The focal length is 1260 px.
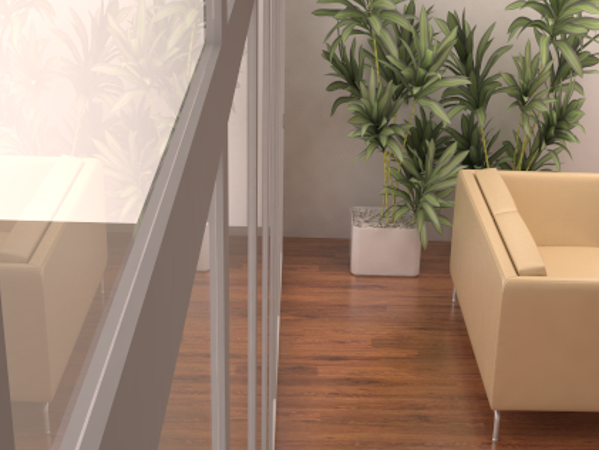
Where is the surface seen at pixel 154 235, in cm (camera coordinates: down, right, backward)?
(1, -8, -69)

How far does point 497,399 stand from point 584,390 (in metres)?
0.40

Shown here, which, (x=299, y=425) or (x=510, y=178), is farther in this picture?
(x=510, y=178)

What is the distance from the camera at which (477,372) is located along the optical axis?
6456mm

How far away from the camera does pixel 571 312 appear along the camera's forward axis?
5.52 m

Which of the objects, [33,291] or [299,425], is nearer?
[33,291]

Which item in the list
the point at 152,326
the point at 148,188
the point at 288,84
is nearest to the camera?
the point at 152,326

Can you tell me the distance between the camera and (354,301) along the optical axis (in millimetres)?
7366

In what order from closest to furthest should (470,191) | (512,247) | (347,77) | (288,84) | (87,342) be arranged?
(87,342) → (512,247) → (470,191) → (347,77) → (288,84)

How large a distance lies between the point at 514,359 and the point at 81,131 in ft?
17.3

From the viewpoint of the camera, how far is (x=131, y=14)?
2.02ft

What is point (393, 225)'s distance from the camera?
781cm

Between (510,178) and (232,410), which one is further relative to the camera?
(510,178)

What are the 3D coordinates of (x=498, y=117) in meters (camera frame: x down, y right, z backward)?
(-0.68, 1.28, -8.18)

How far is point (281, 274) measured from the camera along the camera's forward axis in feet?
24.3

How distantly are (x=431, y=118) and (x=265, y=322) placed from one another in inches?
191

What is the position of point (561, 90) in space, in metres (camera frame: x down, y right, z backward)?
(-0.79, 1.56, -7.58)

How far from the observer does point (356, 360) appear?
21.5ft

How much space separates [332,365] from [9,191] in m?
6.20

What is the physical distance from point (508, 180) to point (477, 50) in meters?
0.93

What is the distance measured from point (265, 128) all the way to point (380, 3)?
400 centimetres

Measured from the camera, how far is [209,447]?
121cm

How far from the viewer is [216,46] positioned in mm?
1210
